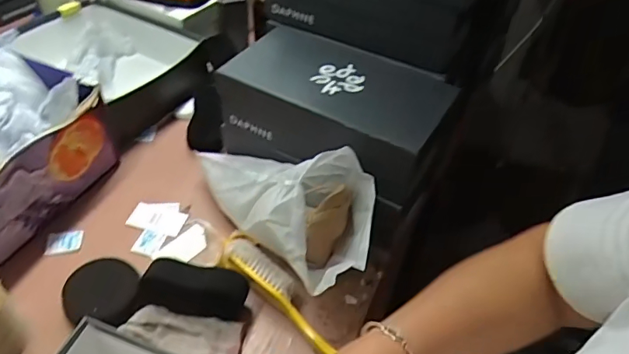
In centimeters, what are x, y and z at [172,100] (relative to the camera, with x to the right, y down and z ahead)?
(-26.0, -14.0, 91.0)

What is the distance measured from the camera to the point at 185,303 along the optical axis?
1.938 feet

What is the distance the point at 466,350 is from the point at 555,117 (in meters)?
0.902

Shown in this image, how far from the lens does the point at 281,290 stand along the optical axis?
60.3 cm

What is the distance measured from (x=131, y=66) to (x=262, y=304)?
0.622 meters

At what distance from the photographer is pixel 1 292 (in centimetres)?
54.7

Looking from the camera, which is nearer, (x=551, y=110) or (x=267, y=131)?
(x=267, y=131)

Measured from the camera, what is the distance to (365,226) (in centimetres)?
58.7

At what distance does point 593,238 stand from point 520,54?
2.749 ft

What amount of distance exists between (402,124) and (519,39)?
0.563 m

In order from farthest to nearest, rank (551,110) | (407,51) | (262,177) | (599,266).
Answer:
(551,110) > (407,51) > (262,177) > (599,266)

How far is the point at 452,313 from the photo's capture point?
0.380 meters

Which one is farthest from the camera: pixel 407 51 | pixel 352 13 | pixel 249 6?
pixel 249 6

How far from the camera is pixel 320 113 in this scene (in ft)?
2.001

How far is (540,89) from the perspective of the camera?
112.2cm

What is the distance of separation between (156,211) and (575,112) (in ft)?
3.090

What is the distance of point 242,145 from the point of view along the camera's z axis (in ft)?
2.367

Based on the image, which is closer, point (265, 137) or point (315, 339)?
point (315, 339)

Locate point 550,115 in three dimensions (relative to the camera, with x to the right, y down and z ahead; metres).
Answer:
(0.540, -0.140, 1.131)

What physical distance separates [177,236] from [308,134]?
236mm

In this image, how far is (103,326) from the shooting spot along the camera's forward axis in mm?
506

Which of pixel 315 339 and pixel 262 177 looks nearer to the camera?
pixel 315 339

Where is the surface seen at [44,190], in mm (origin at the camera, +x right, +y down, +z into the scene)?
(-358, 18, 656)
